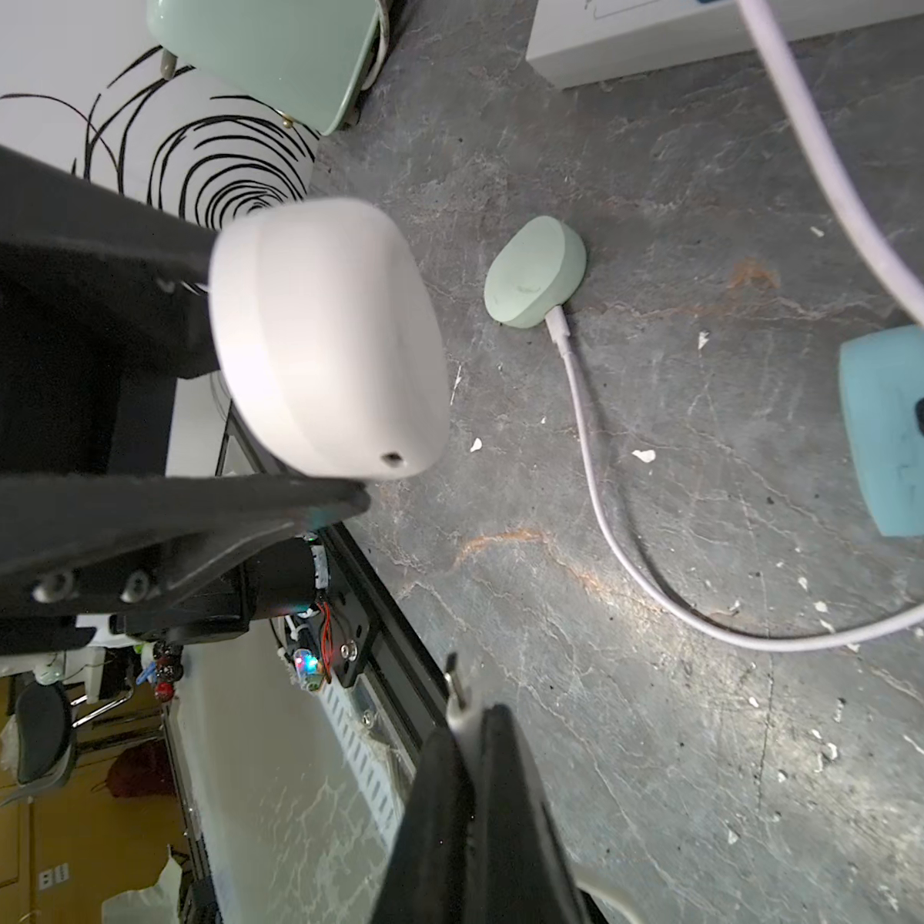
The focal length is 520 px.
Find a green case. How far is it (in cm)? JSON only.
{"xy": [535, 272], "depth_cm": 28.6}
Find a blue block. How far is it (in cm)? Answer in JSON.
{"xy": [911, 431], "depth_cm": 16.1}
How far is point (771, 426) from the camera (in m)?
0.225
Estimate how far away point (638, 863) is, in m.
0.223
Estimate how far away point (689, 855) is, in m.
0.211
